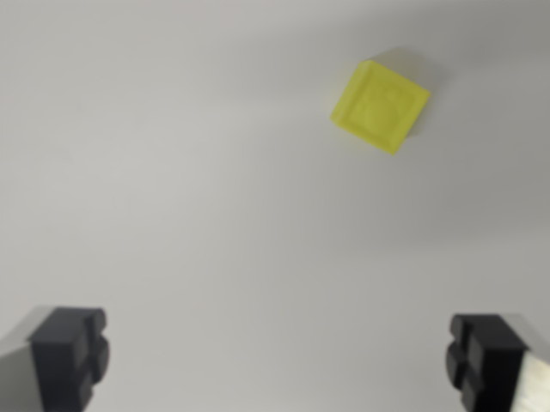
How wide is the yellow cube near 381,105 from the gripper's point of view? Reply in plain English.
To fit around the yellow cube near 381,105, the fingers should spread 5.9 cm.
Could you estimate how far the yellow cube near 381,105 is from the camera? Reply in plain English.
The depth at the yellow cube near 381,105 is 33.5 cm.
